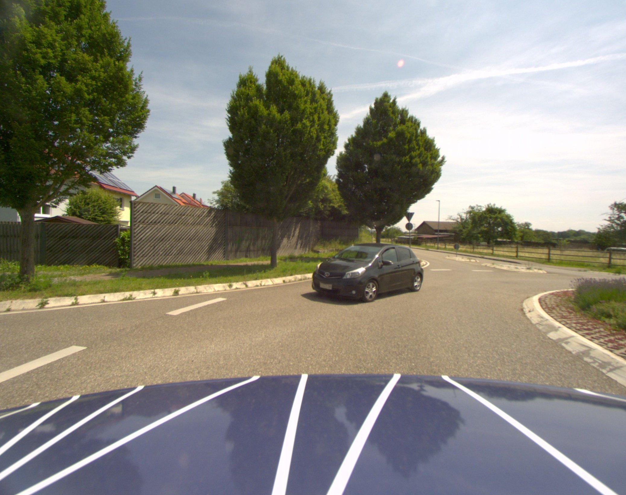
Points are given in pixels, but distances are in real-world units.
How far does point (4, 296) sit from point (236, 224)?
10.4 m

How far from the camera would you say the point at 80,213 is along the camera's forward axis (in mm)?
18183

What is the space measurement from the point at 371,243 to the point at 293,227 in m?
9.58

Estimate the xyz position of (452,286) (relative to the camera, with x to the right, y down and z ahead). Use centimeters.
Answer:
(550, 151, 1108)

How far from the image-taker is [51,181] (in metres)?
6.52

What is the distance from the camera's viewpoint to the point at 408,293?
8905 mm

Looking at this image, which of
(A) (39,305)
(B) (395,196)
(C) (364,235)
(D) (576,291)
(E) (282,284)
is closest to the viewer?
(A) (39,305)

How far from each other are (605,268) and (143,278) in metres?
32.7

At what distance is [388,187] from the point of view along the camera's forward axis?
16652 mm

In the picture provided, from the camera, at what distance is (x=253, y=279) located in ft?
31.4

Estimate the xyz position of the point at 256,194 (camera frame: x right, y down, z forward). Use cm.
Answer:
(-234, -219, 1114)

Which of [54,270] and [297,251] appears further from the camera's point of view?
[297,251]

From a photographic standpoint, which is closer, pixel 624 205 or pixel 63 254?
pixel 63 254

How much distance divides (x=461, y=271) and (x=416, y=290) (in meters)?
10.6

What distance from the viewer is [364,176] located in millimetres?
16541

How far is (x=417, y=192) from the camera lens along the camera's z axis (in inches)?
679

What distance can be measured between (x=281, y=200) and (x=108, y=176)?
6.08m

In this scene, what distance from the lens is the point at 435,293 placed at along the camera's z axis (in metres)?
9.12

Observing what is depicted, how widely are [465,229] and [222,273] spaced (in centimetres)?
5097

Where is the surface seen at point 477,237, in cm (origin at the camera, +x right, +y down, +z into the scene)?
(2811, -179, 4767)

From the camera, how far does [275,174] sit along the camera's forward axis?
10.3 meters

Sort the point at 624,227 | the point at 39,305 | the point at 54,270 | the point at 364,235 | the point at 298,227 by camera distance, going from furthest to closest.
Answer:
the point at 624,227 → the point at 364,235 → the point at 298,227 → the point at 54,270 → the point at 39,305

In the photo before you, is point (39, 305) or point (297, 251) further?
point (297, 251)
